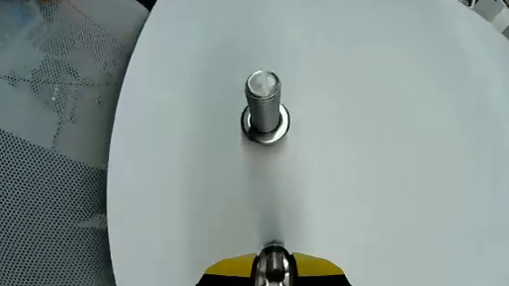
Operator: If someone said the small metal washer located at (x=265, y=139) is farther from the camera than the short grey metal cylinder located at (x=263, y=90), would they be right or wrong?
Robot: right
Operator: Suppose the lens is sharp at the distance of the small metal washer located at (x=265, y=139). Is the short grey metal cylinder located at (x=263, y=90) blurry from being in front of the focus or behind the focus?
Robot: in front of the focus
